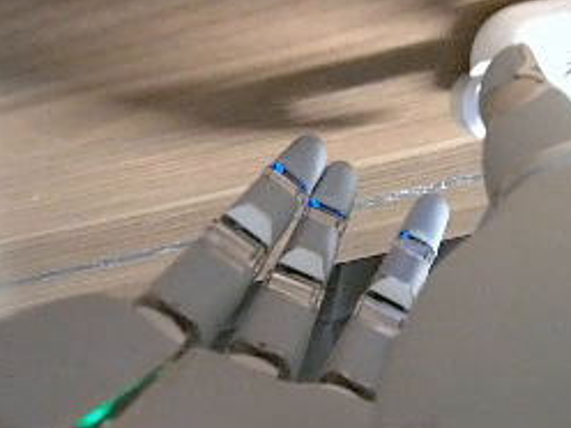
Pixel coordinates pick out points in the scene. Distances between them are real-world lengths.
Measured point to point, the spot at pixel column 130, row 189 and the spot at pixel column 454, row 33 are 15.5 centimetres apart.
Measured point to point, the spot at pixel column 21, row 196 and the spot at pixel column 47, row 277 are 17.4 centimetres apart.
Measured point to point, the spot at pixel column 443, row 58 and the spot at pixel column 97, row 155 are 12.8 centimetres apart.
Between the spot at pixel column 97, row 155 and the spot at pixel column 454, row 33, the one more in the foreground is the spot at pixel column 454, row 33.
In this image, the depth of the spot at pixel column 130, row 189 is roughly 24.6 centimetres.
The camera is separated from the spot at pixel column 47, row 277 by 39.1 centimetres.
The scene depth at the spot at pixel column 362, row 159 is 25.4 centimetres.
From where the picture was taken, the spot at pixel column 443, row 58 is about 16.9 centimetres away.
